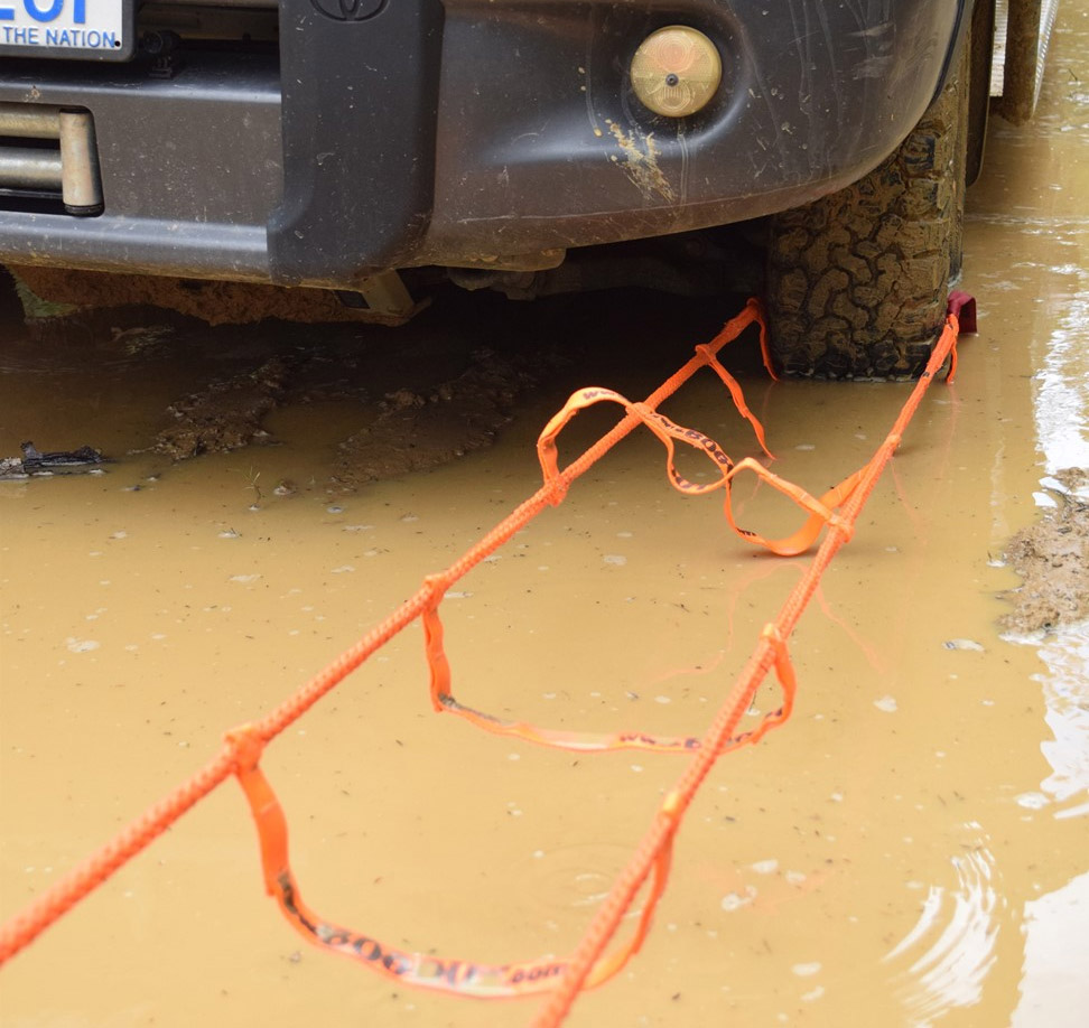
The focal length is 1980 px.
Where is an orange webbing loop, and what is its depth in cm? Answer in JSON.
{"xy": [392, 955], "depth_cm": 146.3}
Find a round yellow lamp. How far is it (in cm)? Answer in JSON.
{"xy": [676, 71], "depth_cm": 193.0}
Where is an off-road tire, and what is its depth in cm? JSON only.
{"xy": [873, 257], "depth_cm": 238.2}
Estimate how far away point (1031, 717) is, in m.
1.793
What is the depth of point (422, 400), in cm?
244.0
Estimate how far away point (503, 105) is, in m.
1.941
